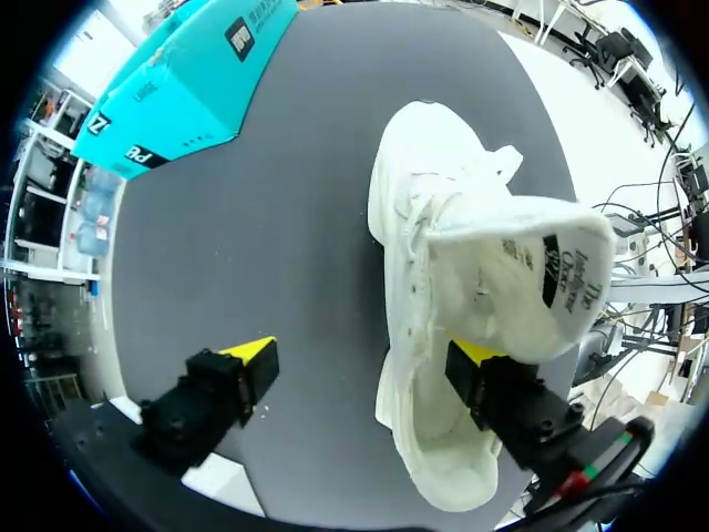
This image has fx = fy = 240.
point (377, 381) z-depth (cm) = 18.4
point (351, 166) depth beyond point (458, 353) (cm) = 11.7
viewer distance to point (165, 277) (cm) = 21.4
